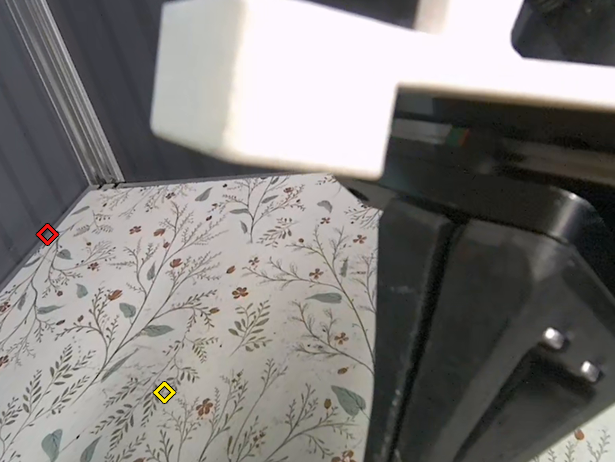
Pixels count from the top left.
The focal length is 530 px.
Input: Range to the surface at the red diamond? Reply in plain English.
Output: The distance between the lens and the surface at the red diamond is 28.1 in.
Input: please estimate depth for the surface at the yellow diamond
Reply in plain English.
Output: The depth of the surface at the yellow diamond is 18.0 in.
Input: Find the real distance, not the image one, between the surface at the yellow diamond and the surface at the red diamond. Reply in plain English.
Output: The surface at the yellow diamond and the surface at the red diamond sit about 14.6 in from each other.
